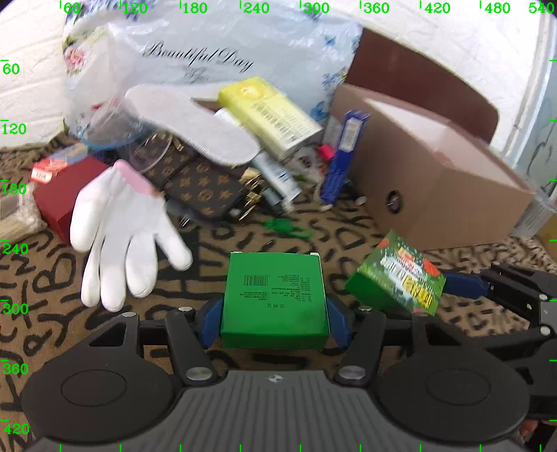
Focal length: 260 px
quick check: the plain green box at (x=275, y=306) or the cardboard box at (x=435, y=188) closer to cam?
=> The plain green box.
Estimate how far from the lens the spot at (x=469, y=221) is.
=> 25.9 cm.
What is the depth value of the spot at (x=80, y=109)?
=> 31.3 cm.
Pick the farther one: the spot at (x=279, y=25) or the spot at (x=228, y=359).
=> The spot at (x=279, y=25).
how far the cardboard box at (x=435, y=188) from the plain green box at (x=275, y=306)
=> 18.3 cm.
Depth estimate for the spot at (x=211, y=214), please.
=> 21.8 cm.
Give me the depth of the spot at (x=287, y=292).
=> 13.8 cm.
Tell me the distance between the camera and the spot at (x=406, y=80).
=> 39.1 cm.
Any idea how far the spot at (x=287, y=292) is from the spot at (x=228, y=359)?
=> 5.9 cm.
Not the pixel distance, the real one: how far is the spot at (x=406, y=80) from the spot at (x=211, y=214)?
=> 43.7 cm.
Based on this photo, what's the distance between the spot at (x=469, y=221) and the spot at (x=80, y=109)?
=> 60.7 cm.
